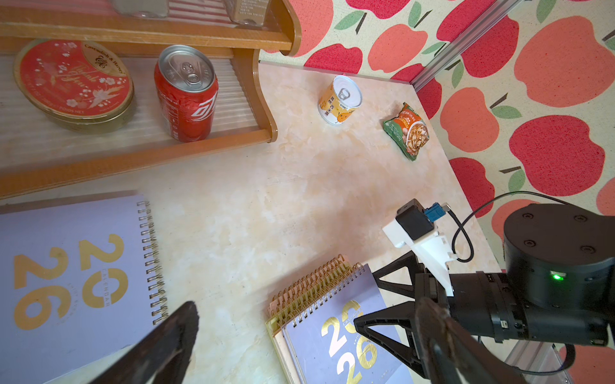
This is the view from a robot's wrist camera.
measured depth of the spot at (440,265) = 22.5 cm.
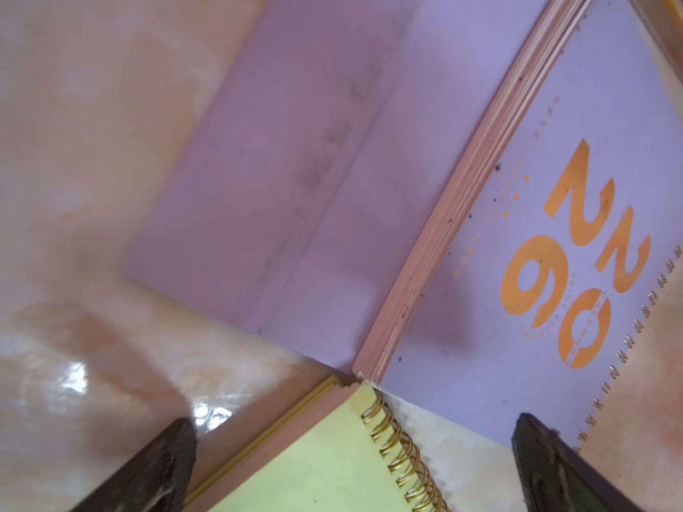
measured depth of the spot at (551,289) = 12.4 cm.
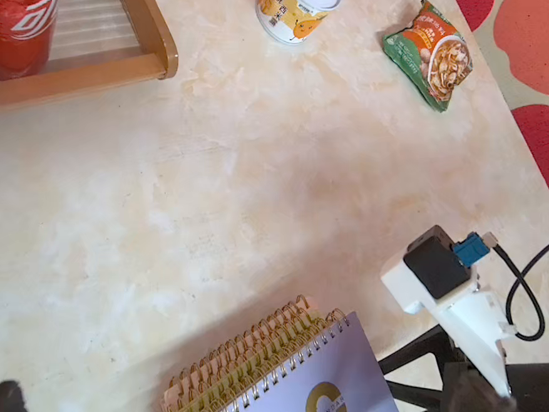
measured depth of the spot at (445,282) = 26.3 cm.
